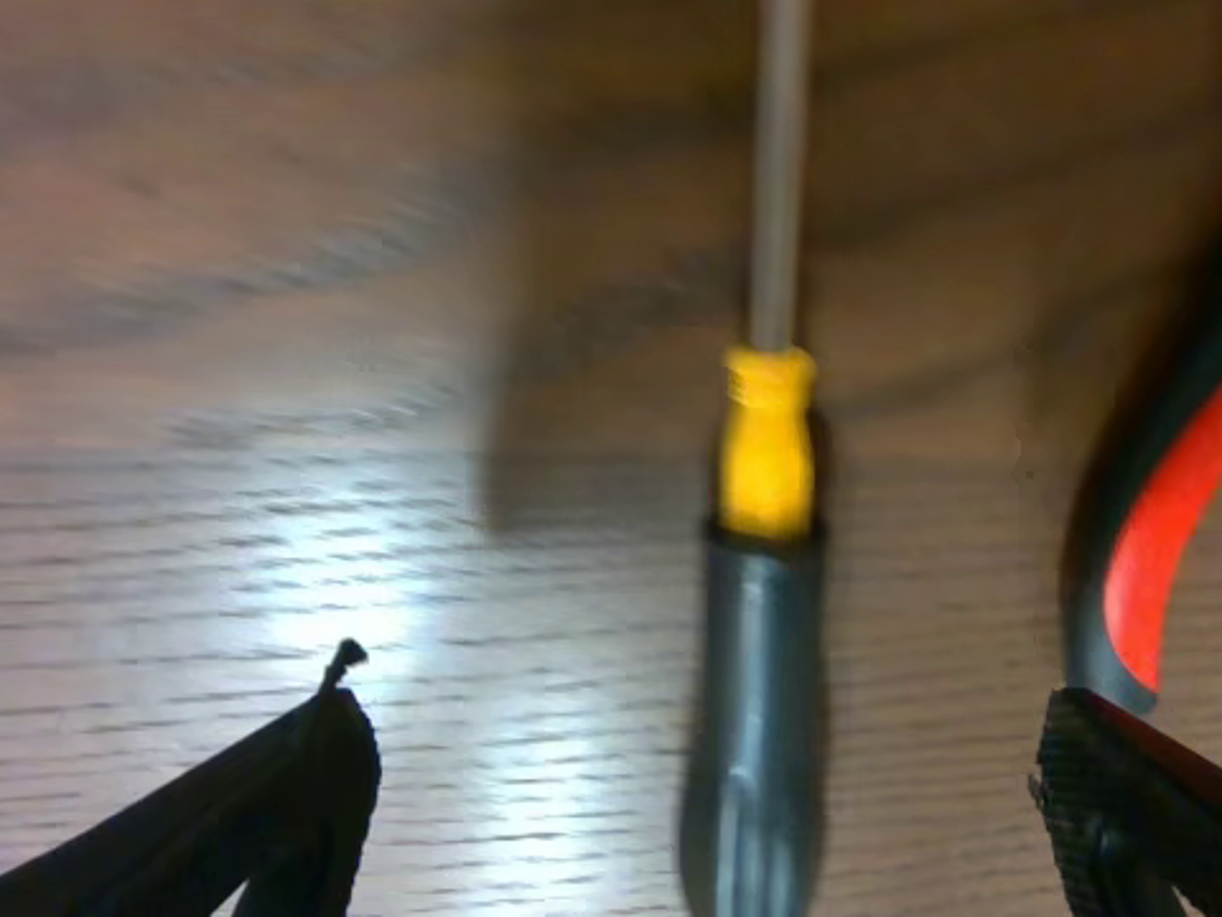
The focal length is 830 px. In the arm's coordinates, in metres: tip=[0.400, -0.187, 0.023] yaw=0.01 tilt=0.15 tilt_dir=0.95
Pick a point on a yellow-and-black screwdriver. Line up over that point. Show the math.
Yellow-and-black screwdriver: pixel (749, 818)
Spot straight below the gripper: (680, 616)
Error right in the image ≈ 0.009 m
Error up in the image ≈ -0.024 m
Image right, in the arm's axes = (cos(yaw), sin(yaw)) = (cos(0.01), sin(0.01)) = (1.000, 0.010)
Image up, in the arm's axes = (-sin(yaw), cos(yaw)) = (-0.010, 1.000)
Move = error right × image right + error up × image up = 0.009 × (1.000, 0.010) + (-0.024) × (-0.010, 1.000) = (0.009, -0.024) m
Target = tip + move = (0.400, -0.187) + (0.009, -0.024) = (0.409, -0.211) m
Distance to move = √(0.009² + (-0.024)²) = 0.026 m
Lined up to begin with (within 0.02 m)? 0.026 ≥ 0.02, so no
